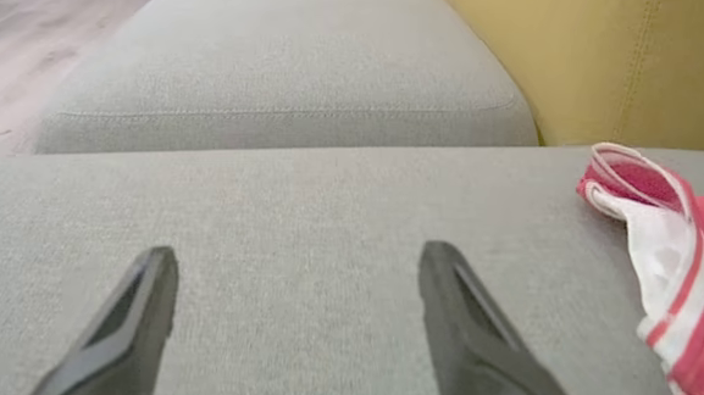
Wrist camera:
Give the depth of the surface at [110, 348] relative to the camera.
Around 8.0 cm

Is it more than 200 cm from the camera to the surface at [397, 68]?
No

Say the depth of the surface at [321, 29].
Around 77.1 cm

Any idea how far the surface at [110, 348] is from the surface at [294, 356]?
Around 16.7 cm

